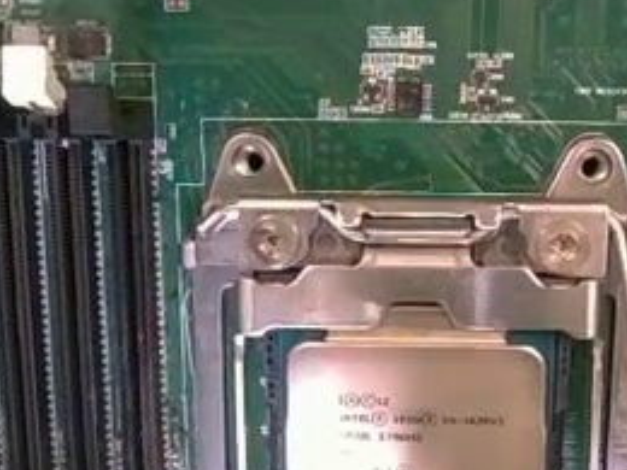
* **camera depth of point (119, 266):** 16 centimetres
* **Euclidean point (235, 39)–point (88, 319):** 5 centimetres
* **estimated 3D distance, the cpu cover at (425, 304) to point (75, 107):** 6 centimetres
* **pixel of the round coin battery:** Not in view
